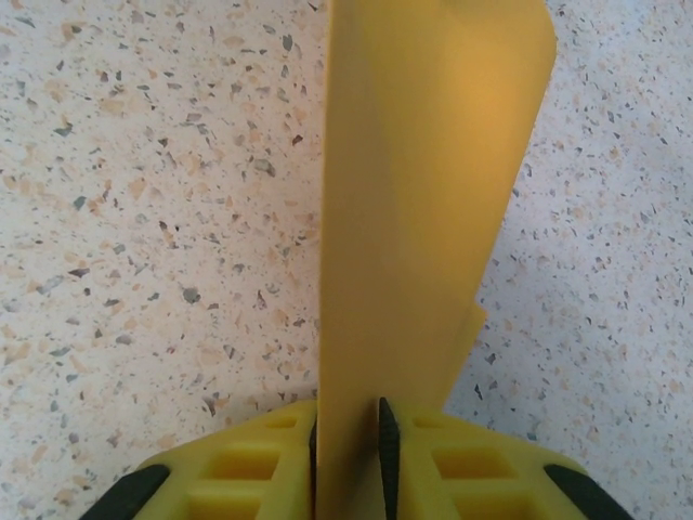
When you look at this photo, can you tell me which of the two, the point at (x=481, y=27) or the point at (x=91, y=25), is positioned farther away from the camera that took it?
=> The point at (x=481, y=27)
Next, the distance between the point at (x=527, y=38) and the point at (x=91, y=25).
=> 12.8 centimetres
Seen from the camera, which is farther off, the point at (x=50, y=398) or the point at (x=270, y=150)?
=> The point at (x=270, y=150)
